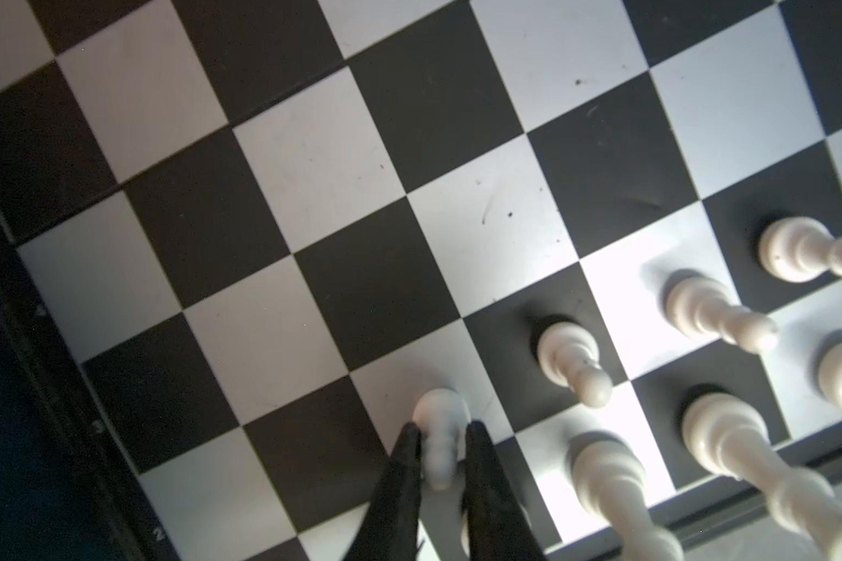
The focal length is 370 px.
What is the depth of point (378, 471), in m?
0.107
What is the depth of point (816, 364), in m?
0.102
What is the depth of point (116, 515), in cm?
10.9
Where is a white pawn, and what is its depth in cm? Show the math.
Pixel: (440, 412)
Edge pixels: (434, 388), (454, 474)
Span in the image = sqrt((454 - 434)^2 + (474 - 388)^2) = 88 px
Actual span ≈ 2.2 cm
Distance from the camera = focal length * actual span / span in the image = 370 * 2.2 / 88 = 9.3 cm
